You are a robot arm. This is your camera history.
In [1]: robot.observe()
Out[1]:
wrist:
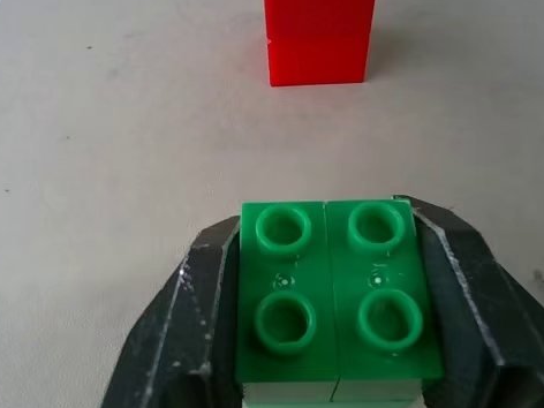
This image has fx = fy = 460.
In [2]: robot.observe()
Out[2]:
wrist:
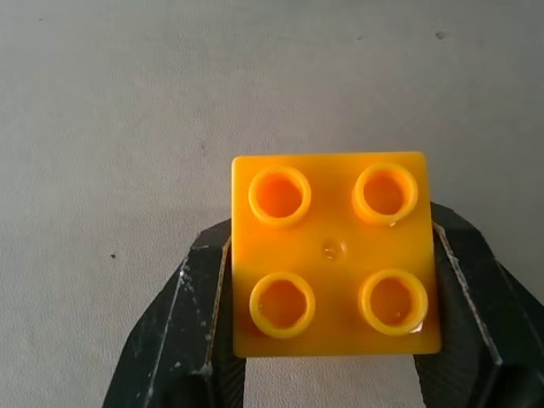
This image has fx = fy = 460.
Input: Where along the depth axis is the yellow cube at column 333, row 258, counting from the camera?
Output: About 7.4cm.
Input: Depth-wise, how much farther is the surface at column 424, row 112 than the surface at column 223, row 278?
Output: Around 3.4cm deeper.
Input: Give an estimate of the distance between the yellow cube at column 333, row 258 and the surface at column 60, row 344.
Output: I get 7.0cm.
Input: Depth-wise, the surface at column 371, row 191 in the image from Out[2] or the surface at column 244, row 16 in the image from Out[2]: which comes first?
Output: The surface at column 371, row 191 in the image from Out[2], by the look of it.
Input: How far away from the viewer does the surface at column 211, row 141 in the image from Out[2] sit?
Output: 11.5cm or so.
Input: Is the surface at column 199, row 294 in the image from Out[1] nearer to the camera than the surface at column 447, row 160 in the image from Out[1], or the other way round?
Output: Closer: the surface at column 199, row 294 in the image from Out[1]
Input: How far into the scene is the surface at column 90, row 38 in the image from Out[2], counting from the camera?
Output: Depth: 13.1cm.
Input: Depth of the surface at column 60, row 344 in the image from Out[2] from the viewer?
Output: Its depth is about 10.5cm.
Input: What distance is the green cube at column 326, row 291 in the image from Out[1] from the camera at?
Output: About 7.8cm from the camera.
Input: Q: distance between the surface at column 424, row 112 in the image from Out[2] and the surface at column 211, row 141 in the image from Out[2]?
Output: That's roughly 5.3cm.
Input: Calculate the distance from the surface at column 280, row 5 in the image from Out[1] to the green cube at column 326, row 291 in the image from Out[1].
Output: The distance is about 8.5cm.
